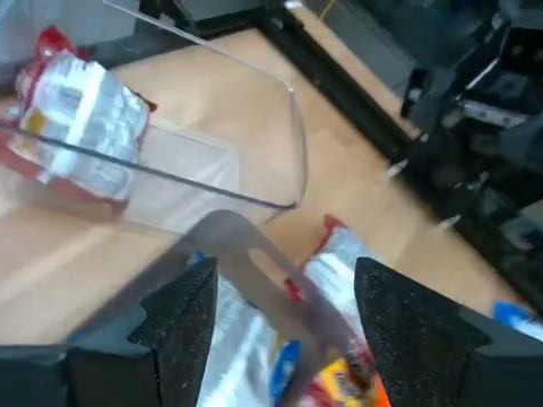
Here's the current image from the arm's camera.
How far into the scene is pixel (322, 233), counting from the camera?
approximately 420mm

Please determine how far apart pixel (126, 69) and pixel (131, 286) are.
approximately 250mm

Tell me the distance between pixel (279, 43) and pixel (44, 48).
approximately 360mm

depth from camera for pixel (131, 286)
approximately 291mm

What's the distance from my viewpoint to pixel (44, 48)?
approximately 293mm

